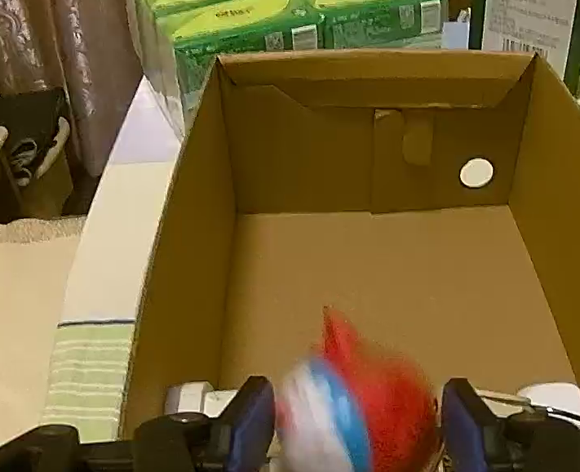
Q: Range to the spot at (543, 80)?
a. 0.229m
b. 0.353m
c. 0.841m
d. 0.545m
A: b
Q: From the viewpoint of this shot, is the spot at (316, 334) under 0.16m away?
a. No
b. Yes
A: a
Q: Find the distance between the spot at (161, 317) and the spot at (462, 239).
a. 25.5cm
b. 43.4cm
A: a
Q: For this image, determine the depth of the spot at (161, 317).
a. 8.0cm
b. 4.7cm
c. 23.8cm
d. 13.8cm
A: c
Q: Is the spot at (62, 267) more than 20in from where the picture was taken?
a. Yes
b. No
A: a
